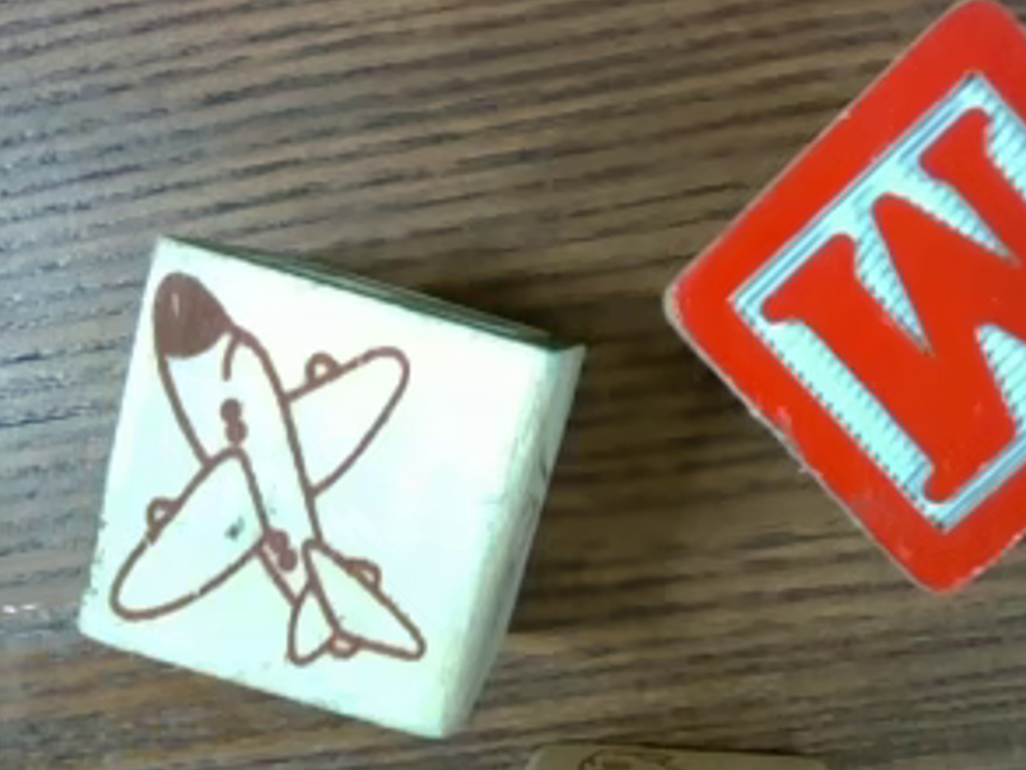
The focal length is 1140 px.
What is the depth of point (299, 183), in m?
0.11
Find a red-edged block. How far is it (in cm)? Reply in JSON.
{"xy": [964, 299], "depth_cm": 7.7}
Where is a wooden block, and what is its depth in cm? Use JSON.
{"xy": [341, 407], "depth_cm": 7.9}
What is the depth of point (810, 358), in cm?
7.8
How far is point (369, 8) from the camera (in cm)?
10.4
